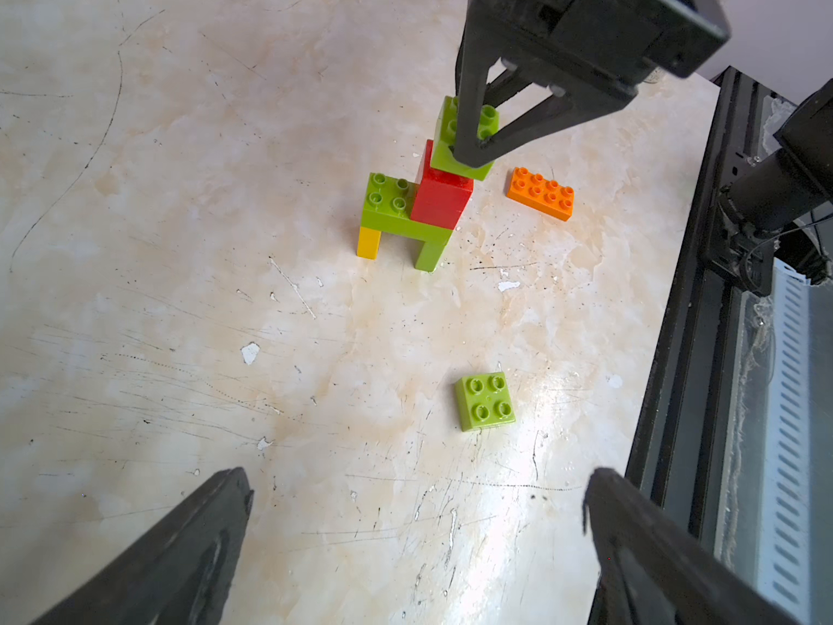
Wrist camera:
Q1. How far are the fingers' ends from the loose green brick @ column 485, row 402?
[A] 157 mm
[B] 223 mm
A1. A

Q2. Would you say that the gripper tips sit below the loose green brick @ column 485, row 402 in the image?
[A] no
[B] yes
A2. B

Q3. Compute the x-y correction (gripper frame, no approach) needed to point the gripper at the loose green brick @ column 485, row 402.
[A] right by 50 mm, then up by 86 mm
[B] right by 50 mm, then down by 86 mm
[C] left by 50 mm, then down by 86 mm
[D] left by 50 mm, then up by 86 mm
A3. B

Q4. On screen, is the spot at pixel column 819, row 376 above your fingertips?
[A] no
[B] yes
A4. B

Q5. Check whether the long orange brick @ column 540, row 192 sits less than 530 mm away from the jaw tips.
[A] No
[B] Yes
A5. B

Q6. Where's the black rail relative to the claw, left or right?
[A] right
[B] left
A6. A

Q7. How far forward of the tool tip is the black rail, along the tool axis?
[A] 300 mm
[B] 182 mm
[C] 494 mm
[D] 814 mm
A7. B

